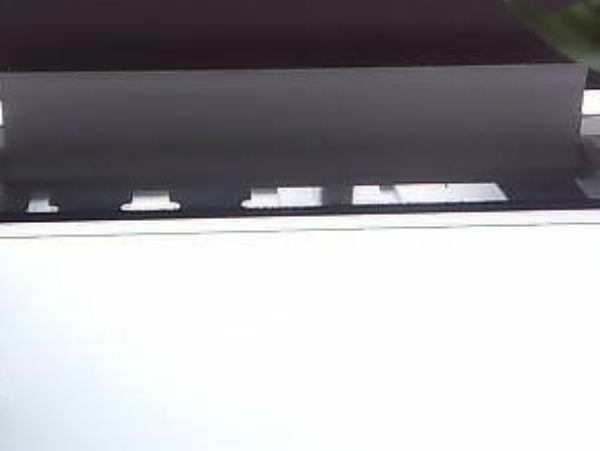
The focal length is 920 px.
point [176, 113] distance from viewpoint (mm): 560
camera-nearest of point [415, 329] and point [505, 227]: point [415, 329]
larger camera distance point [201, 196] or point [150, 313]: point [201, 196]
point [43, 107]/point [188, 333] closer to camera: point [188, 333]
